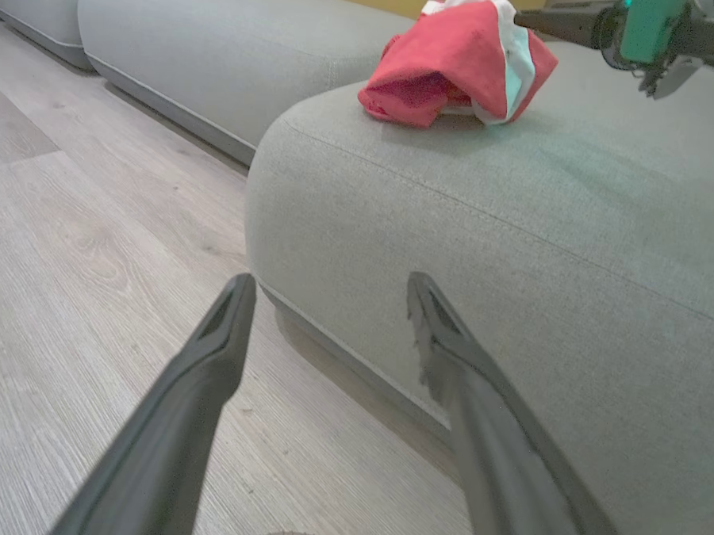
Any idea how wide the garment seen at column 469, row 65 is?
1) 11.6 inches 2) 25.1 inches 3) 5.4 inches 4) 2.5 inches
3) 5.4 inches
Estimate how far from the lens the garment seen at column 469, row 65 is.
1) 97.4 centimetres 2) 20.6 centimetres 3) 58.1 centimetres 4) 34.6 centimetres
4) 34.6 centimetres
